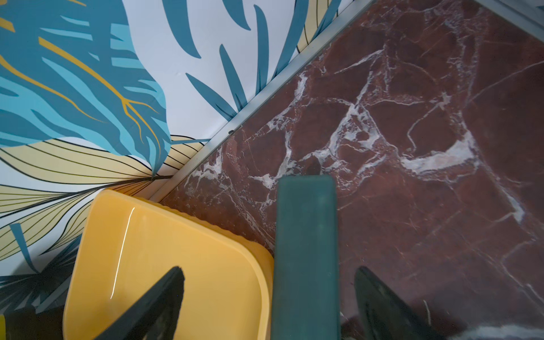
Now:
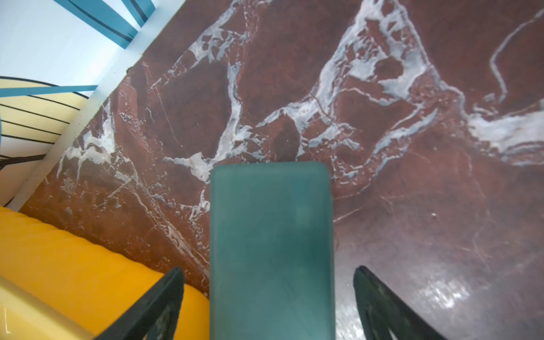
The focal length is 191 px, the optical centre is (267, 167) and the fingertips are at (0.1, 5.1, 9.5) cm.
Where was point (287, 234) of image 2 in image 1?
[314, 207]
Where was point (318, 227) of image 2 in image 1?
[329, 206]
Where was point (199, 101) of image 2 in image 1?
[269, 148]
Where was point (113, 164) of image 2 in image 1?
[219, 179]
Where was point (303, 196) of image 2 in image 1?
[323, 191]
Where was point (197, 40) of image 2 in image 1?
[271, 120]
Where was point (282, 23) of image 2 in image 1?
[312, 115]
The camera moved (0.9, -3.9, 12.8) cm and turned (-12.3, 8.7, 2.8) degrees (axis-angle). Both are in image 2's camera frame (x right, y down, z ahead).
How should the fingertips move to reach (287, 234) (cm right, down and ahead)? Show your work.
Match in image 1: (314, 207)
Lens distortion: small
With the camera's turn undone = (314, 207) rotated by (12.3, -8.7, -2.8) degrees = (284, 163)
Shift in y = 163 − 234 = -71 px
Pixels from centre = 163 − 167 = -4 px
Depth = (focal length × move down − pixels from centre × move ahead) / shift = (191 × (-3.9) − (-4) × 12.8) / (-71) = (-744.9 − (-51.2)) / (-71) = -693.7 / (-71) = 9.8 cm
Right of the camera ≈ 1.1 cm
Down from the camera ≈ 3.2 cm
From the fingertips = (right, down, depth) − fingertips = (1.1, 3.2, 9.8) − (0.1, 5.1, 9.5) = (1.0, -1.9, 0.3) cm
Between the fingers? maybe
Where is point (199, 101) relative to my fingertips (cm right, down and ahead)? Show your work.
Match in image 1: (269, 148)
Lens distortion: small
With the camera's turn undone = (269, 148) rotated by (12.3, -8.7, -2.8) degrees = (237, 105)
Shift in x = 237 − 199 = 38 px
Pixels from centre = 237 − 267 = -30 px
Depth = (focal length × move right − pixels from centre × move ahead) / shift = (191 × 0.9 − (-30) × 12.8) / 38 = (171.9 − (-384)) / 38 = 555.9 / 38 = 14.6 cm
Right of the camera ≈ -5.2 cm
Down from the camera ≈ -4.7 cm
From the fingertips = (right, down, depth) − fingertips = (-5.2, -4.7, 14.6) − (0.1, 5.1, 9.5) = (-5.3, -9.8, 5.1) cm
Between the fingers? no
